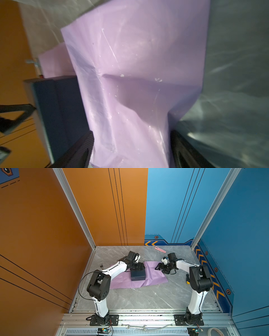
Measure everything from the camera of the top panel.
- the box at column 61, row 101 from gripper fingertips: 135 mm
